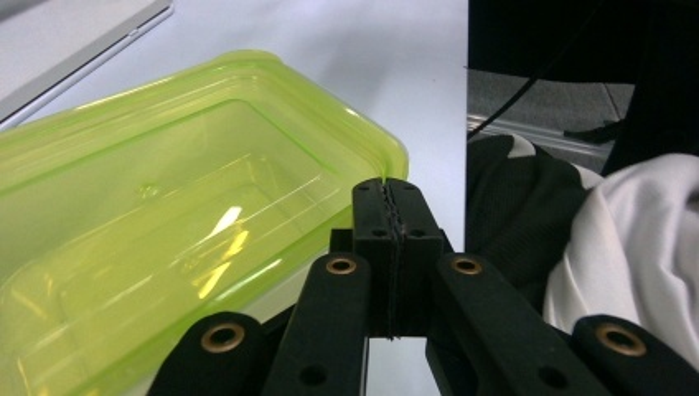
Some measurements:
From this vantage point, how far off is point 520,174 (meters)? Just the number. 0.248
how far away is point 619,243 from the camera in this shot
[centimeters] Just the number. 18.9
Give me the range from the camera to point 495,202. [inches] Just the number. 9.2
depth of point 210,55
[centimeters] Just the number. 26.5
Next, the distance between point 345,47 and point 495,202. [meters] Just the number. 0.163
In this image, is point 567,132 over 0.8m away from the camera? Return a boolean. true
